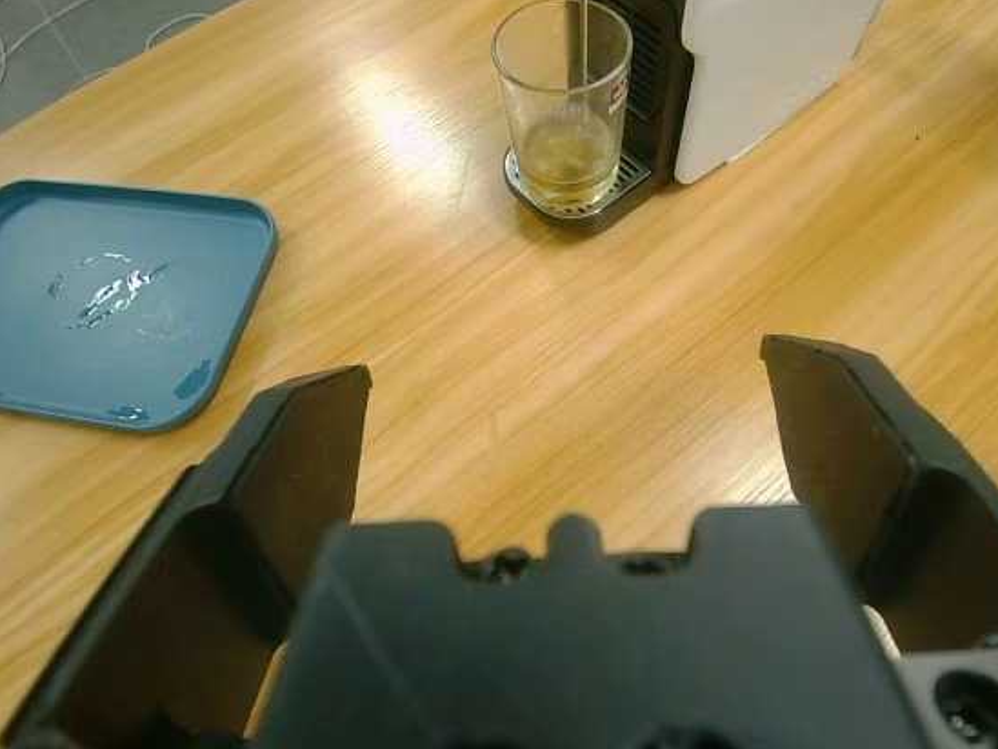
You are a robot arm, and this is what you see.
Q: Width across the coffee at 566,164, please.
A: Around 57 mm.
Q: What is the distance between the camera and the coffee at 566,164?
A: Around 313 mm.
